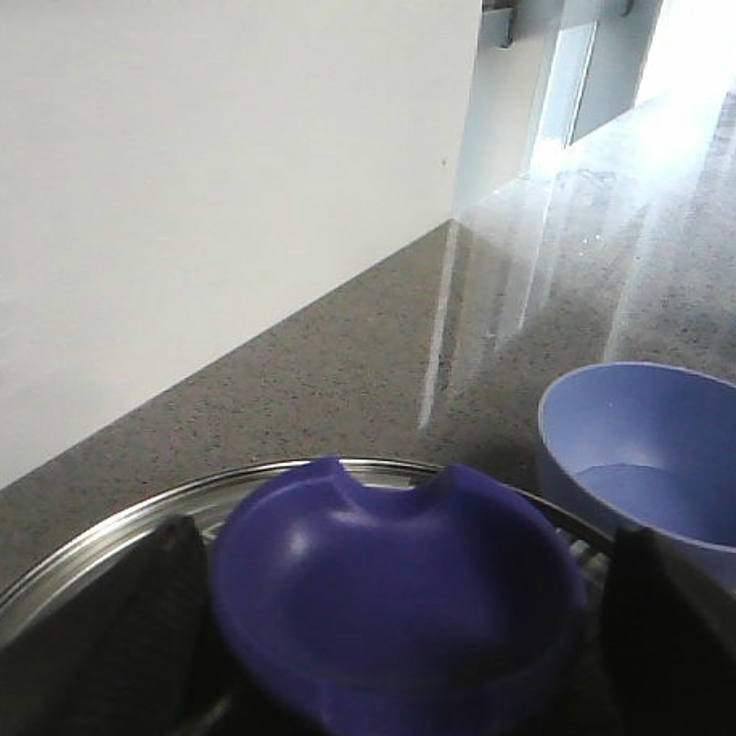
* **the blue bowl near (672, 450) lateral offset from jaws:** right by 6.0 in
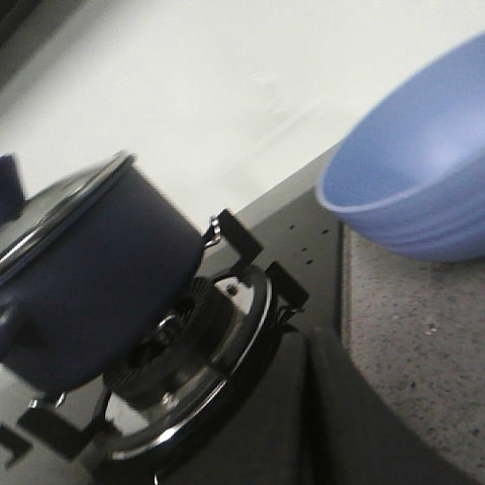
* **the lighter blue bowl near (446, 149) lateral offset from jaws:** right by 3.6 in
